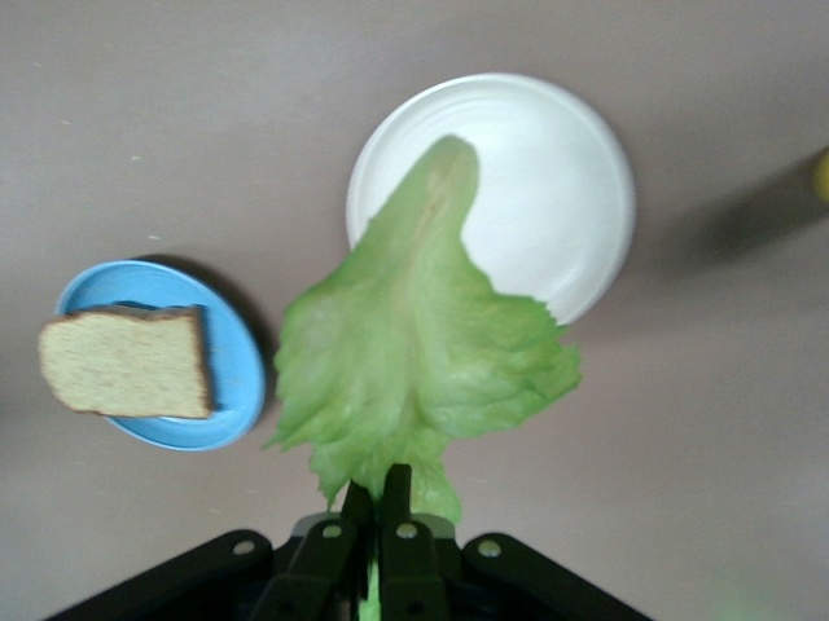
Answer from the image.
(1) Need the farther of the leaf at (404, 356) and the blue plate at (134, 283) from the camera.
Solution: blue plate
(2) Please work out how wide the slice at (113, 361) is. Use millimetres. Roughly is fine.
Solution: 147
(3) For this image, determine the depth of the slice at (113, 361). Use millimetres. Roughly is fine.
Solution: 447
